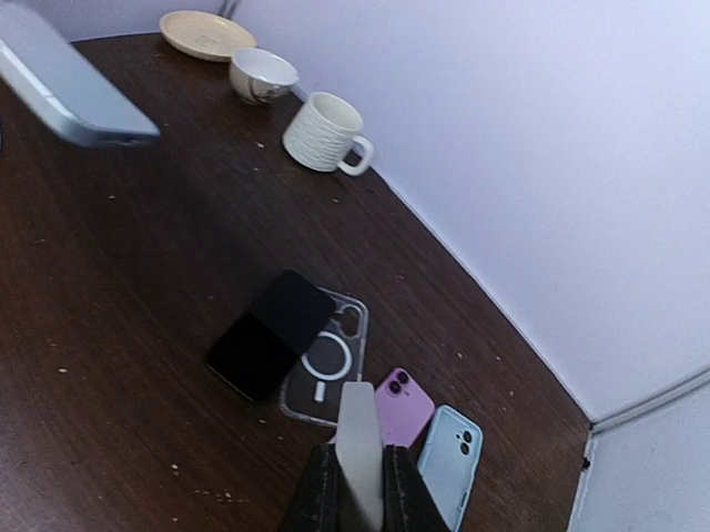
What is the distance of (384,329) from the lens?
451 mm

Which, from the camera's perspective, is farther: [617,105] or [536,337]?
[536,337]

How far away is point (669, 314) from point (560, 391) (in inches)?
9.40

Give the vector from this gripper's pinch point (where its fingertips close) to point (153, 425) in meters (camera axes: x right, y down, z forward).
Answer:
(-0.170, 0.077, 0.164)

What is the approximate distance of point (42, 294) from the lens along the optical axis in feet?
0.827

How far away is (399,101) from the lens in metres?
0.597

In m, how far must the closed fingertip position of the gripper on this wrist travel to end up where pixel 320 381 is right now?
0.282

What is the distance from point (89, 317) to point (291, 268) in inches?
8.94

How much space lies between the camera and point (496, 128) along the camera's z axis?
533 millimetres

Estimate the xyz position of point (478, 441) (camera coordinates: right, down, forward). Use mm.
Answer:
(147, 220, 415)

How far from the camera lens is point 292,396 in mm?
340

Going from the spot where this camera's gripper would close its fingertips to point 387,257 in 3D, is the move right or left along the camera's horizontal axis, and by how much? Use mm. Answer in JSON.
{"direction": "right", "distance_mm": 37}

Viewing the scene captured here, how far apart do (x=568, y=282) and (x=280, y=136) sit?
1.719 ft

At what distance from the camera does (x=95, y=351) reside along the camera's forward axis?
0.259 metres

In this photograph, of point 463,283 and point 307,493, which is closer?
point 307,493

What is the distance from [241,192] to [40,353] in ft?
0.983

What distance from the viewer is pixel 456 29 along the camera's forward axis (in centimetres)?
49.7

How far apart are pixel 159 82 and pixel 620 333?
0.862m

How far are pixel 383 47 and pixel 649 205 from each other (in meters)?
0.500

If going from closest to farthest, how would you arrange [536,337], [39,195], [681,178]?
[39,195] < [681,178] < [536,337]

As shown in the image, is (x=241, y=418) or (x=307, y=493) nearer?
(x=307, y=493)

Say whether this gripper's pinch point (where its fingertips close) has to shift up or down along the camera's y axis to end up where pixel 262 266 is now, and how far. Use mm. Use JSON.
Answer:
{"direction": "up", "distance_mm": 51}

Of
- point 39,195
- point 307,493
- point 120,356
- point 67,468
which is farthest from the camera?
point 39,195

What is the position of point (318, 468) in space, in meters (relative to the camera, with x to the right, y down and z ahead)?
(-0.009, 0.047, 0.077)

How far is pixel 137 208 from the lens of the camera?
355mm

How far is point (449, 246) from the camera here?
65.6cm

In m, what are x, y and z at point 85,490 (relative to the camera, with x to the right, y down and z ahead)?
(-0.206, 0.171, 0.195)
